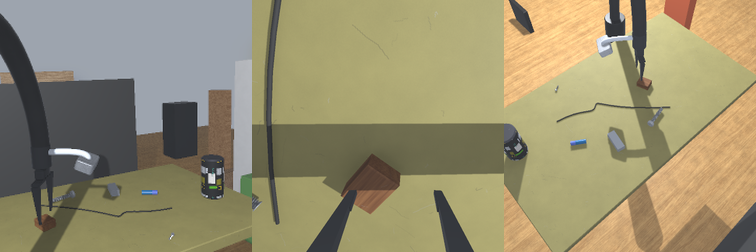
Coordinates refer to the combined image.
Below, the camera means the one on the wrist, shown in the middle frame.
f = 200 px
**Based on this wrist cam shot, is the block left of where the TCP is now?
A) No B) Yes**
B)

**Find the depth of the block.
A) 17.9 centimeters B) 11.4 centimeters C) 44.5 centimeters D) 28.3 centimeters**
A)

